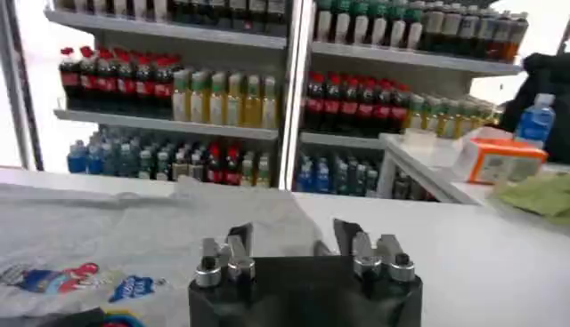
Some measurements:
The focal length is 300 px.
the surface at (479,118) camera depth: 123.4 cm.
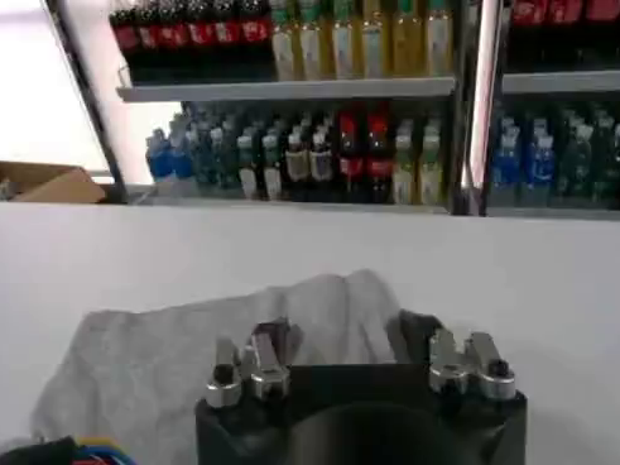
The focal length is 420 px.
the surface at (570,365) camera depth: 19.1 cm.
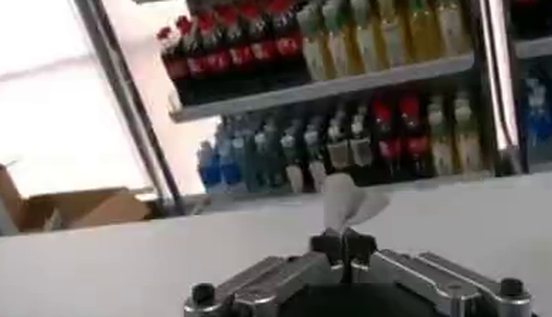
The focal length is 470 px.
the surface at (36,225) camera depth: 259.2 cm.
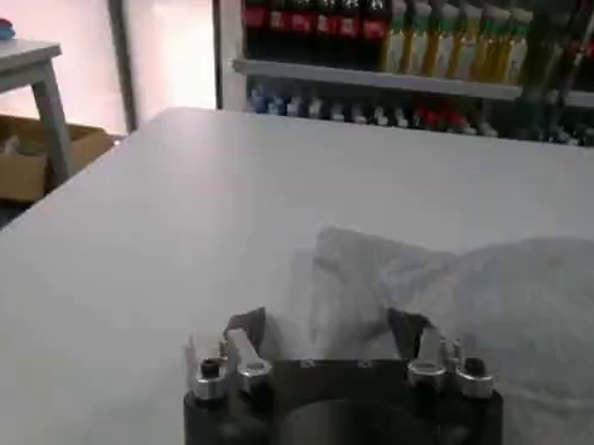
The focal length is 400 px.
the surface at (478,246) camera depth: 27.4 cm.
